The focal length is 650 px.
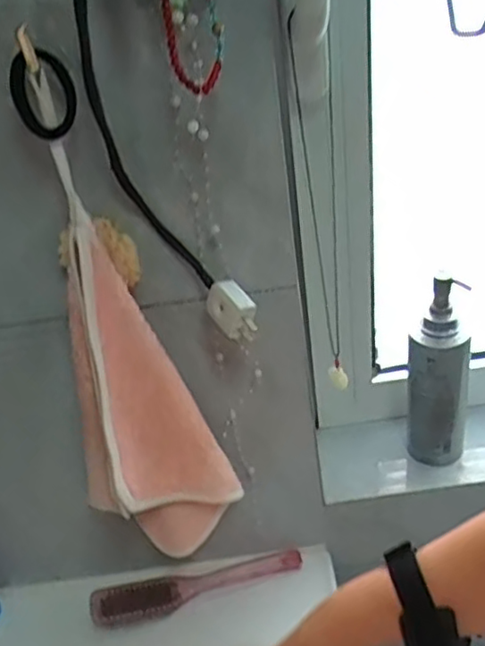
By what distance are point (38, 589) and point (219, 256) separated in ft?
1.584

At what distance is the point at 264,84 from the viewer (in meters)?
0.496

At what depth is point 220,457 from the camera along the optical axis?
0.620 m

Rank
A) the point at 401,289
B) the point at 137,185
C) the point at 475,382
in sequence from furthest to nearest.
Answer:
the point at 401,289 > the point at 475,382 > the point at 137,185

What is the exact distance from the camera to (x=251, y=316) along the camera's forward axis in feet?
1.738

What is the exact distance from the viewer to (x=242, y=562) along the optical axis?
0.745m

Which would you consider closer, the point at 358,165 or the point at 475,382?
the point at 358,165

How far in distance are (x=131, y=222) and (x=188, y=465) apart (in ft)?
0.734

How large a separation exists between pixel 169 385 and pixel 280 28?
0.963 feet

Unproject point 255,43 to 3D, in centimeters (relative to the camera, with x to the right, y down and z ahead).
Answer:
(1.0, -20.0, 47.3)

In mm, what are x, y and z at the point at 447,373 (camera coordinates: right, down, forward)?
(217, 53, 673)

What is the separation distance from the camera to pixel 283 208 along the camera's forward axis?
1.791 ft

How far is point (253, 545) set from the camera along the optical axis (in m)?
0.776

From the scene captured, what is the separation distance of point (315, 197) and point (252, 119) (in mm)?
102

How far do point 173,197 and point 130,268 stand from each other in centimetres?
6.8

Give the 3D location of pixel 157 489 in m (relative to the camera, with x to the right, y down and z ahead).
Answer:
(-0.076, 0.151, 0.596)

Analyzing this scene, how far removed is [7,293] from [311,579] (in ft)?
1.521

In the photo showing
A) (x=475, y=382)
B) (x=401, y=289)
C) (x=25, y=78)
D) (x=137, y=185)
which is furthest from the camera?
(x=401, y=289)

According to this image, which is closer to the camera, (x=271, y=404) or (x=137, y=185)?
(x=137, y=185)

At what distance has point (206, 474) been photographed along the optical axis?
2.011 ft

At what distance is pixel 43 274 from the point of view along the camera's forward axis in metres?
0.608

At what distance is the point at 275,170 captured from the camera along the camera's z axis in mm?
530

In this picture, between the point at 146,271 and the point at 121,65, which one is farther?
the point at 146,271
